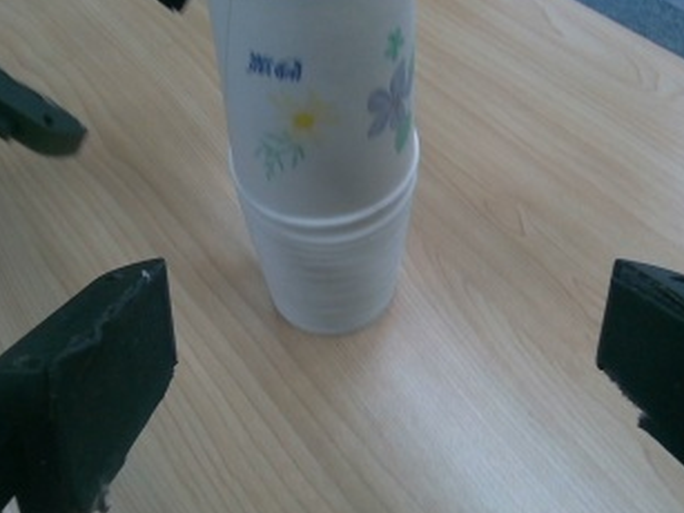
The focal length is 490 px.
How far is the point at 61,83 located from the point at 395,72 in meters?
0.33

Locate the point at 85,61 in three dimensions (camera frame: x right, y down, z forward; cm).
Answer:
(-20.1, -15.3, 37.6)

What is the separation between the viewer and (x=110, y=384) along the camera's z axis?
0.230ft

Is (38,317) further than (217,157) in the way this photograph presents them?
No

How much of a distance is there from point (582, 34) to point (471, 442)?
1.078ft

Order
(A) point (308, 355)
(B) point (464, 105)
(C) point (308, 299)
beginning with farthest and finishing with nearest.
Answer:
(B) point (464, 105), (A) point (308, 355), (C) point (308, 299)

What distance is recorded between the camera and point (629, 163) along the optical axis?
31.4 centimetres

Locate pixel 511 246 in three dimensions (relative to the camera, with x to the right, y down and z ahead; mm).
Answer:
(100, -6, 286)

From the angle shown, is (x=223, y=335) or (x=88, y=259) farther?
(x=88, y=259)

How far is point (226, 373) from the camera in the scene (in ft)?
0.83

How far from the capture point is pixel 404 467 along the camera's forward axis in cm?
22.9

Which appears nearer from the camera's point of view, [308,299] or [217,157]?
[308,299]

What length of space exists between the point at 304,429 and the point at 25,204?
0.23 m

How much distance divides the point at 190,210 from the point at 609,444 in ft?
0.86

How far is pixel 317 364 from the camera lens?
0.25 m

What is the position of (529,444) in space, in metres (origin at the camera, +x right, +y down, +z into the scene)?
(0.090, 0.090, 0.232)

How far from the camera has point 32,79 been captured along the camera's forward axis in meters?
0.37

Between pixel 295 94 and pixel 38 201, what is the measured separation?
0.26 metres

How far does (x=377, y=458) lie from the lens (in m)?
0.23

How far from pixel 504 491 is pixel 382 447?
59mm

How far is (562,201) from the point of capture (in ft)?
0.99

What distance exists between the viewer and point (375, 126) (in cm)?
14.2

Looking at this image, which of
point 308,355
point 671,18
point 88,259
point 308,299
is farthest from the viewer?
point 671,18
